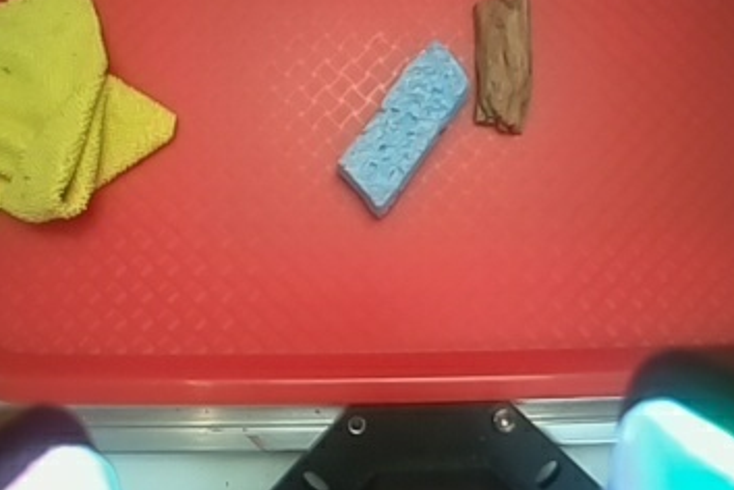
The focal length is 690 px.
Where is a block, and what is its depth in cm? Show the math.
Location: (430, 94)
Endpoints: (359, 193), (453, 59)
Apparent size = √((453 − 359)² + (193 − 59)²) = 164 px
True size ≈ 6.7 cm
Depth = focal length × true size ÷ apparent size = 690 × 6.7 ÷ 164 = 28.2 cm
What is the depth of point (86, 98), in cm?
28.2
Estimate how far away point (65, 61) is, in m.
0.29
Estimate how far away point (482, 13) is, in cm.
30.1
